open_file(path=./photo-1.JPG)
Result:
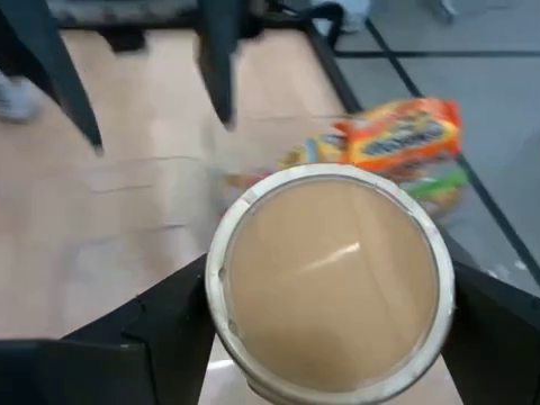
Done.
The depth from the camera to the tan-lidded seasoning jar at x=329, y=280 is 0.087 meters.
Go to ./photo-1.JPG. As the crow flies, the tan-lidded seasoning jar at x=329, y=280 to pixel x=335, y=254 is 0.007 meters.
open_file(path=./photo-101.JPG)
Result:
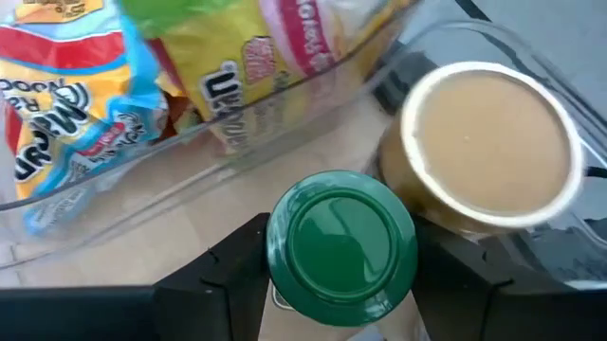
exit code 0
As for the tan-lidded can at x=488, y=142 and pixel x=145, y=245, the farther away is pixel x=145, y=245.
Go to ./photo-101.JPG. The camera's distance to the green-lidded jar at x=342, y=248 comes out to 0.085 meters.
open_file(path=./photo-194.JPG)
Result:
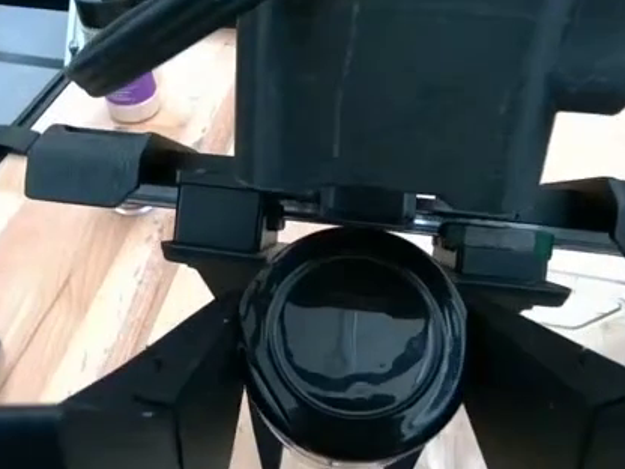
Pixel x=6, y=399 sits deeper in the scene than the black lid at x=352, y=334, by 0.188 meters.
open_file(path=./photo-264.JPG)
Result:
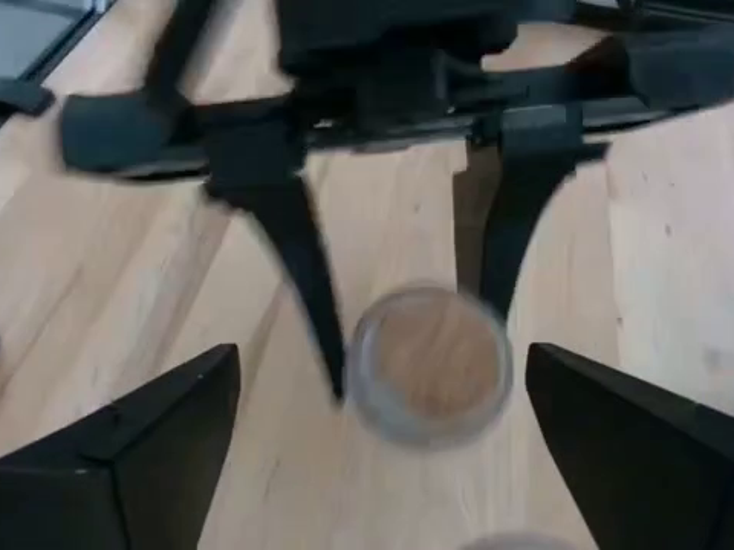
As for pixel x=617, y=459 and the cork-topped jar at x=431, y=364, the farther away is the cork-topped jar at x=431, y=364.
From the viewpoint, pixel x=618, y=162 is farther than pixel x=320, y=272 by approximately 0.221 meters.
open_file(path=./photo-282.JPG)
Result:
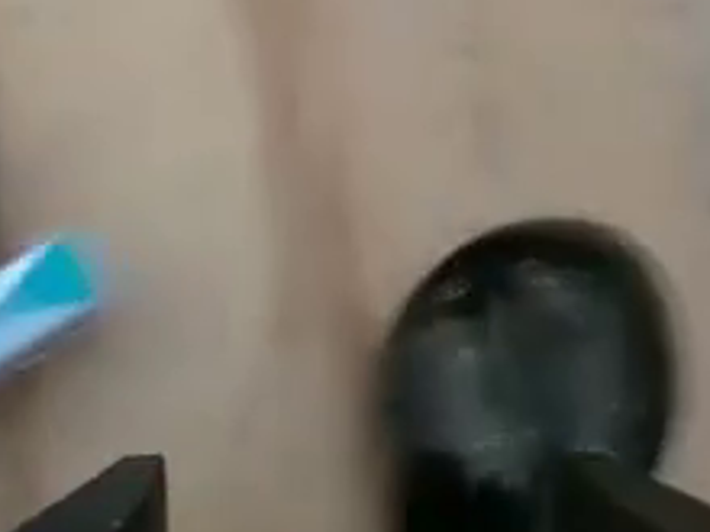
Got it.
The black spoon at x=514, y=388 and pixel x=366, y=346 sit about 0.022 meters from each other.
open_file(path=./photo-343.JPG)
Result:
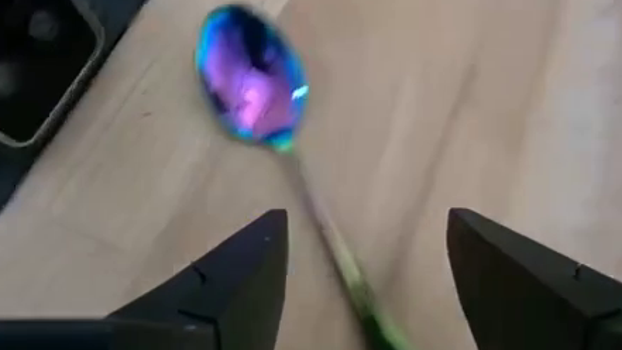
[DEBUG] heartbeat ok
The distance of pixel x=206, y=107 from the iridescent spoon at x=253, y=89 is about 0.018 meters.
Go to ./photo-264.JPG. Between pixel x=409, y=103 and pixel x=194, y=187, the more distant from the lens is pixel x=194, y=187.
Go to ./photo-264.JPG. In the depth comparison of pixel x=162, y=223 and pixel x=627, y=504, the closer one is pixel x=627, y=504.
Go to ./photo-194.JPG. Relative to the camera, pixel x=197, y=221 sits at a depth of 0.128 meters.
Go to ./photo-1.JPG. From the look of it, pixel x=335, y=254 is 0.089 meters from the camera.
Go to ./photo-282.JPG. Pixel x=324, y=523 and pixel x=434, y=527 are 0.015 meters apart.
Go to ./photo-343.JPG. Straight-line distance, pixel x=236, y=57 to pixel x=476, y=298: 0.103 meters.
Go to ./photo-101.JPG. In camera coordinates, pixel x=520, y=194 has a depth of 0.092 meters.
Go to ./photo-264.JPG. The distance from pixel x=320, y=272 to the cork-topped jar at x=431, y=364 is 0.047 meters.
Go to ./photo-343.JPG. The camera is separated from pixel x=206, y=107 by 0.153 meters.
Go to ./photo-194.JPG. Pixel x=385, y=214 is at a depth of 0.126 meters.
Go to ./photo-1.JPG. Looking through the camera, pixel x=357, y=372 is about 0.078 meters away.
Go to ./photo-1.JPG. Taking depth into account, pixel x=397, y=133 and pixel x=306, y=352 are 0.334 meters apart.
